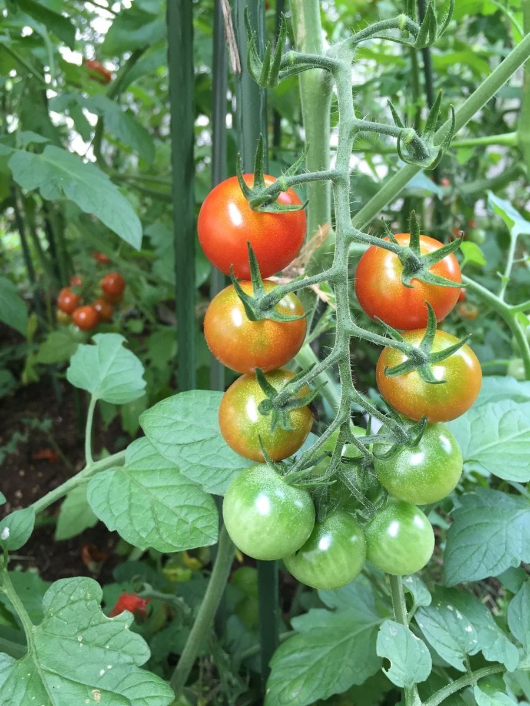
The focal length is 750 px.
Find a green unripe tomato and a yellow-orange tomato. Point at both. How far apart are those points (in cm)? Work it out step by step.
Green unripe tomato: pixel (267, 514), depth: about 19.5 cm
Yellow-orange tomato: pixel (431, 393), depth: about 19.9 cm
Gap across the image: about 5.4 cm
Depth gap = 19.9 - 19.5 = 0.4 cm
Straight-line distance = sqrt(gap across the image^2 + depth gap^2) = sqrt(5.4^2 + 0.4^2) = 5.4 cm
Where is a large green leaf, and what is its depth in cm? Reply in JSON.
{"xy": [78, 188], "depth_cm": 33.2}
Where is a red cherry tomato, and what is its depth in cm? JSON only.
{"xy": [400, 296], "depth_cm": 20.4}
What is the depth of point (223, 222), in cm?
20.4
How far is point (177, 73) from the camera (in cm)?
29.7
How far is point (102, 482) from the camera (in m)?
0.265
